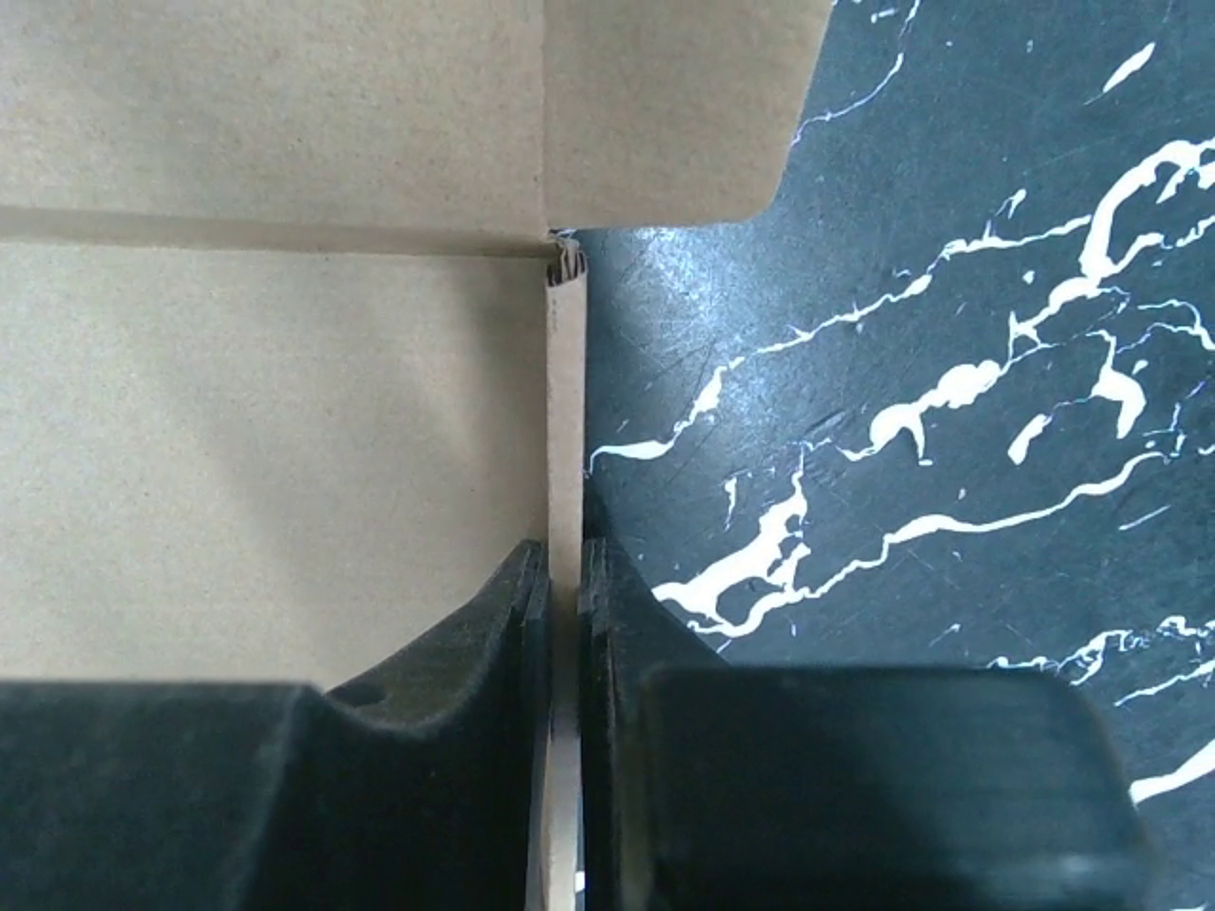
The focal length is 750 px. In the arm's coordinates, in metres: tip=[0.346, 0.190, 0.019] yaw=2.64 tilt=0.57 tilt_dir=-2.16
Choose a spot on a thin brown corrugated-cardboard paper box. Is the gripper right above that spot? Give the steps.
Thin brown corrugated-cardboard paper box: at (280, 213)
Where the gripper would land: (568, 546)
Offset right in the image ≈ -0.044 m
Offset up in the image ≈ 0.063 m
Image right, in the arm's axes = (cos(yaw), sin(yaw)) = (cos(2.64), sin(2.64)) = (-0.877, 0.481)
Image up, in the arm's axes = (-sin(yaw), cos(yaw)) = (-0.481, -0.877)
Move = offset right × image right + offset up × image up = -0.044 × (-0.877, 0.481) + 0.063 × (-0.481, -0.877) = (0.008, -0.076) m
Goal = tip + move = (0.346, 0.190) + (0.008, -0.076) = (0.354, 0.114) m
Length of the move = √(0.008² + (-0.076)²) = 0.076 m
Lined up (within 0.02 m)? 0.076 ≥ 0.02, so no
